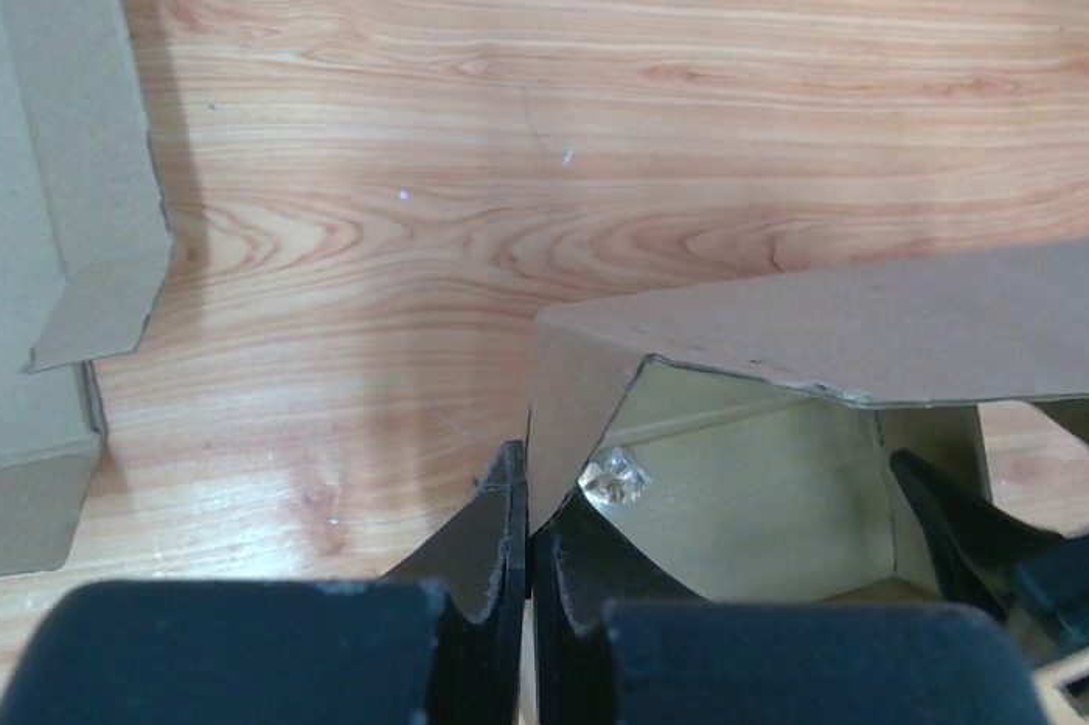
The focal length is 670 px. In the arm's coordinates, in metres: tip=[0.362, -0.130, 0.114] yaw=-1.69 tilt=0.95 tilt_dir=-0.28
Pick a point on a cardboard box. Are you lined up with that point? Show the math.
Cardboard box: at (19, 244)
Where the gripper would land, going straight down: (468, 435)
Error right in the image ~ -0.146 m
Error up in the image ~ 0.060 m
Image right, in the arm's axes = (cos(yaw), sin(yaw)) = (cos(-1.69), sin(-1.69)) = (-0.119, -0.993)
Image up, in the arm's axes = (-sin(yaw), cos(yaw)) = (0.993, -0.119)
Move = error right * image right + error up * image up = -0.146 * (-0.119, -0.993) + 0.060 * (0.993, -0.119) = (0.077, 0.138) m
Target = tip + move = (0.362, -0.130) + (0.077, 0.138) = (0.439, 0.008) m
Distance to move = sqrt(0.077**2 + 0.138**2) = 0.158 m
Lined up (within 0.02 m)? 0.158 >= 0.02, so no
